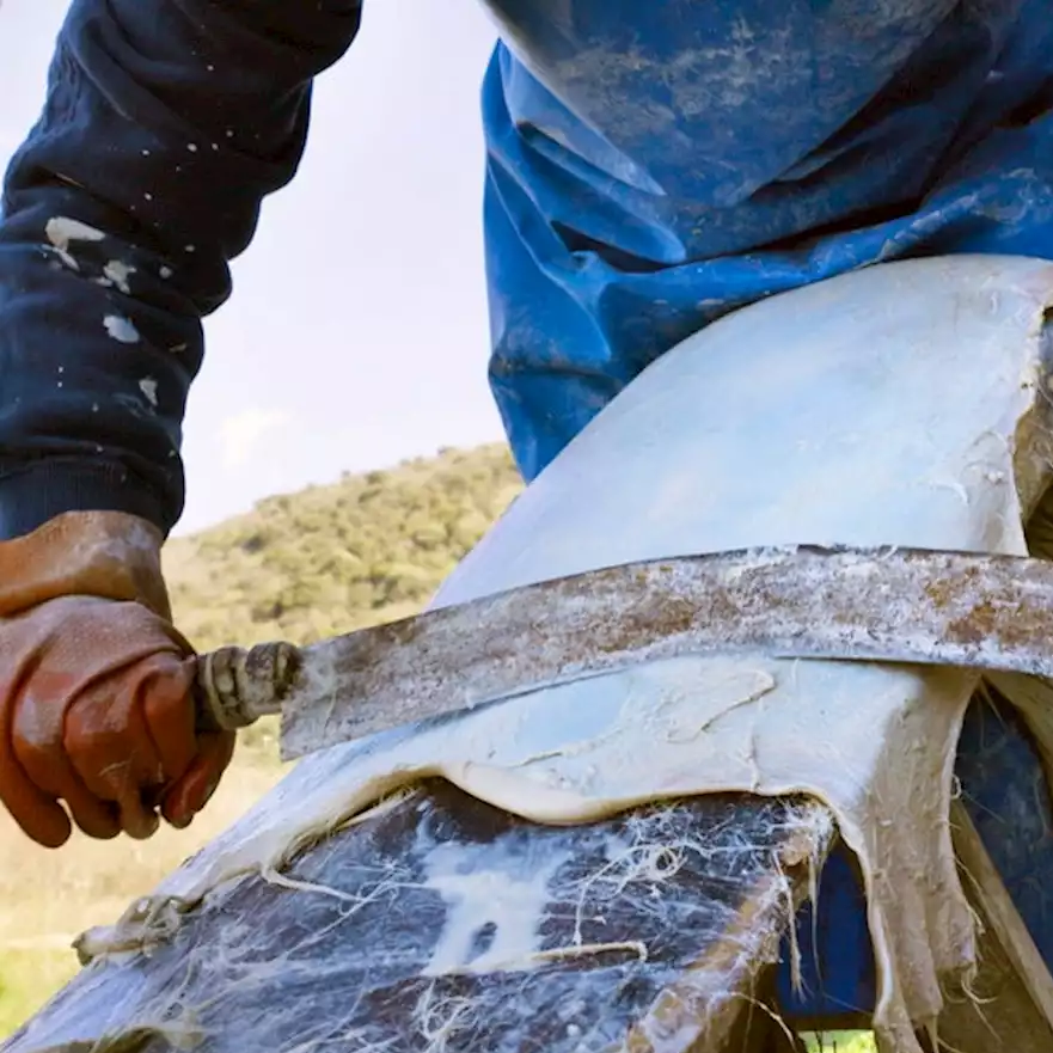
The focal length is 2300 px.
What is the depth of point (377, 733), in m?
1.058
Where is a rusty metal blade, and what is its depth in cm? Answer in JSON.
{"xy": [840, 631], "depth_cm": 102.3}
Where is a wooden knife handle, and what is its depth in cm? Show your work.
Position in the image: (244, 684)
Edges: (196, 711), (300, 650)
Span in the image = sqrt((300 - 196)**2 + (711 - 650)**2) = 121 px
True span ~ 5.6 cm
Distance = focal length * true span / span in the image = 2300 * 5.6 / 121 = 106.4 cm
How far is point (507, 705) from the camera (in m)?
1.039
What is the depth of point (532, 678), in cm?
103.9
